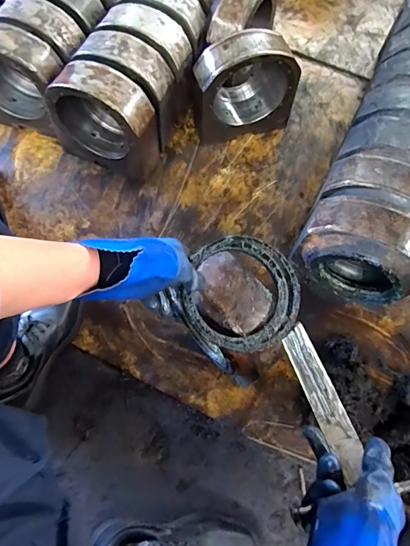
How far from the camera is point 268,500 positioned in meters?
0.730

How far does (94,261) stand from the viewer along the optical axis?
42.9 centimetres

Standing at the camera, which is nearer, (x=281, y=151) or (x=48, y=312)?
(x=48, y=312)

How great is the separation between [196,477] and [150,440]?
0.104 meters

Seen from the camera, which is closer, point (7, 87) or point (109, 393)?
point (109, 393)

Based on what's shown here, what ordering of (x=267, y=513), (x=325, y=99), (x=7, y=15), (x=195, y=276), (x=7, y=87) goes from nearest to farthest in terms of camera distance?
1. (x=195, y=276)
2. (x=267, y=513)
3. (x=7, y=15)
4. (x=7, y=87)
5. (x=325, y=99)

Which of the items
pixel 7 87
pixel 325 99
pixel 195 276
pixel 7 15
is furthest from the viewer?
pixel 325 99

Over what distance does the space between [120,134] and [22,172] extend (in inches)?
9.92

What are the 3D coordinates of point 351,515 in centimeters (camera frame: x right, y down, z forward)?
(13.1, 21.7, 37.8)

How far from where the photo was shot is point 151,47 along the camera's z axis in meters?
0.833

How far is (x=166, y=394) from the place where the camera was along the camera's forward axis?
784mm

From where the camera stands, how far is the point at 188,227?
92.3cm

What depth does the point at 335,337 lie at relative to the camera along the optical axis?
82.0 cm

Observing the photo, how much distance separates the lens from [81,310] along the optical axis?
2.653 feet

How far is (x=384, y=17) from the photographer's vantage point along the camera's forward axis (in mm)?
1173

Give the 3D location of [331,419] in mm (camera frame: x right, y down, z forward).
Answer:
(150, 174, 495)

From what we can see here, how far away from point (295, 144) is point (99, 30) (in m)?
0.521

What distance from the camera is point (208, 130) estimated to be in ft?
3.192

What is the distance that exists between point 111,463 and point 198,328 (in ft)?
1.177

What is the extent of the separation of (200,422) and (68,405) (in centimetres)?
25.0

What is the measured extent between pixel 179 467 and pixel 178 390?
0.130m

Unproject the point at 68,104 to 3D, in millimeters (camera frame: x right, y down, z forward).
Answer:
(-290, -359, 834)

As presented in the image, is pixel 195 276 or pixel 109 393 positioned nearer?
pixel 195 276
